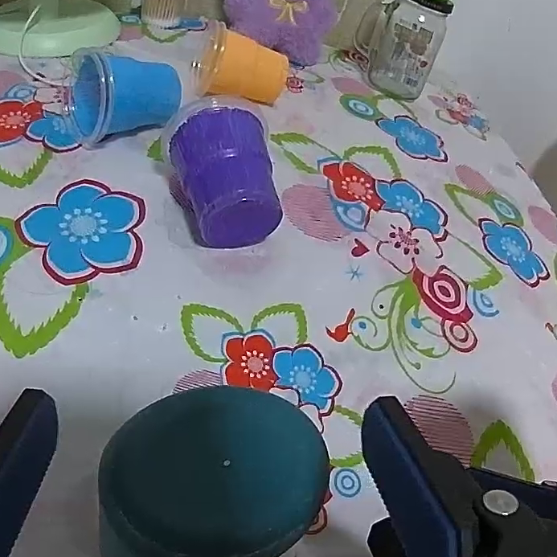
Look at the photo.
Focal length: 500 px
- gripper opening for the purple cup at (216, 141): 2.4 inches
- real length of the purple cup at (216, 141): 4.0 inches
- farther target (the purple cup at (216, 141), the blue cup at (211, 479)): The purple cup
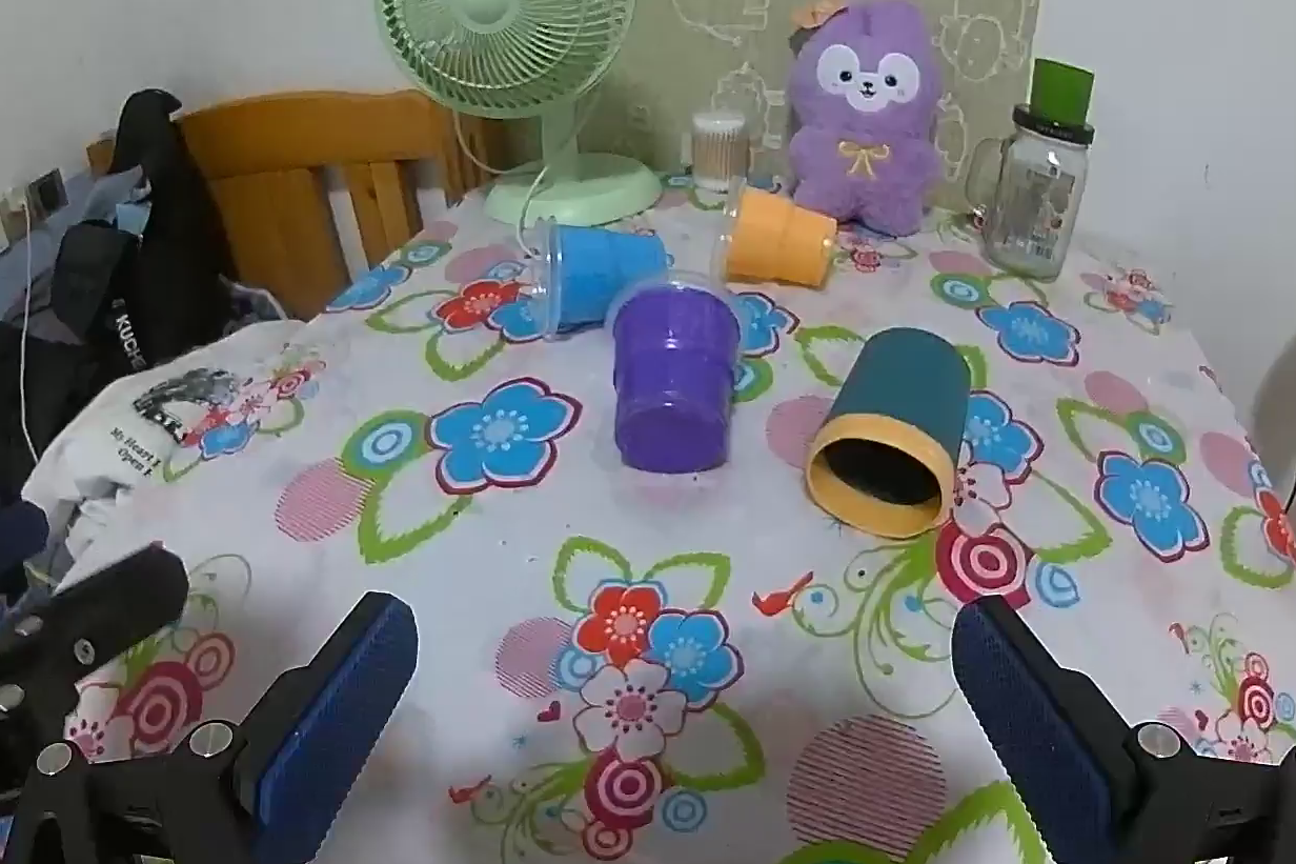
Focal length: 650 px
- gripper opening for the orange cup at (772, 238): 3.2 inches
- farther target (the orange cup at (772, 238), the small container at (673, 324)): The orange cup
